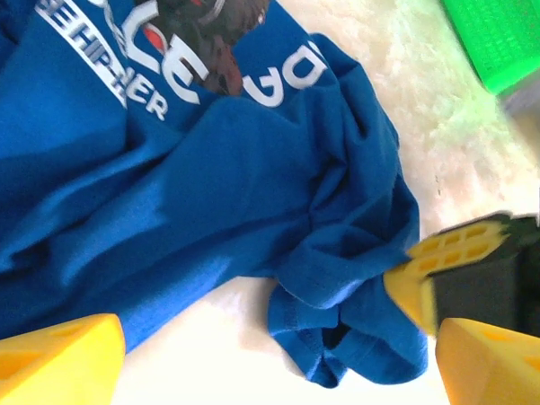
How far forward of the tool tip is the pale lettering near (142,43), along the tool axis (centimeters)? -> Roughly 12.0 cm.
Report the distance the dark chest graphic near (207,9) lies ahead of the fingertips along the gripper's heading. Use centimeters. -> Roughly 15.6 cm.
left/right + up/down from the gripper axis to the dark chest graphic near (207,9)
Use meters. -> Left: 0.041 m / up: 0.085 m.
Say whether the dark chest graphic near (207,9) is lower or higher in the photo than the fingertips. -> Higher.
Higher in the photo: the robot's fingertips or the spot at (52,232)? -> The spot at (52,232).
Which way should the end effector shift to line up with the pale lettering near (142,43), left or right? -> Left.
